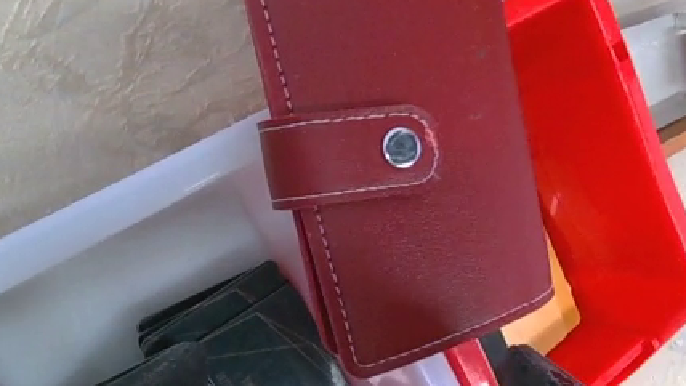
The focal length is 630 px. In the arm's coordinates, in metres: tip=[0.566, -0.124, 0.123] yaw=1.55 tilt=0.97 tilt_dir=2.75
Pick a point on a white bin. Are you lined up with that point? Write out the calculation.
White bin: at (21, 324)
Where the gripper would land if lowered straight down: (351, 357)
Error right in the image: about -0.074 m
Error up in the image: about 0.004 m
Image right, in the arm's axes = (cos(yaw), sin(yaw)) = (cos(1.55), sin(1.55)) = (0.021, 1.000)
Image up, in the arm's axes = (-sin(yaw), cos(yaw)) = (-1.000, 0.021)
Move = error right * image right + error up * image up = -0.074 * (0.021, 1.000) + 0.004 * (-1.000, 0.021) = (-0.006, -0.074) m
New position = tip + move = (0.566, -0.124) + (-0.006, -0.074) = (0.560, -0.198) m
Length of the move = sqrt((-0.006)^2 + (-0.074)^2) = 0.074 m
Lined up (within 0.02 m)? 0.074 >= 0.02, so no
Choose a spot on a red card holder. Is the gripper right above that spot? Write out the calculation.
Red card holder: at (395, 151)
Where the gripper would land if lowered straight down: (351, 357)
Error right in the image: about 0.007 m
Error up in the image: about 0.049 m
Image right, in the arm's axes = (cos(yaw), sin(yaw)) = (cos(1.55), sin(1.55)) = (0.021, 1.000)
Image up, in the arm's axes = (-sin(yaw), cos(yaw)) = (-1.000, 0.021)
Move = error right * image right + error up * image up = 0.007 * (0.021, 1.000) + 0.049 * (-1.000, 0.021) = (-0.049, 0.008) m
New position = tip + move = (0.566, -0.124) + (-0.049, 0.008) = (0.517, -0.116) m
Length of the move = sqrt((-0.049)^2 + 0.008^2) = 0.050 m
Lined up (within 0.02 m)? 0.050 >= 0.02, so no
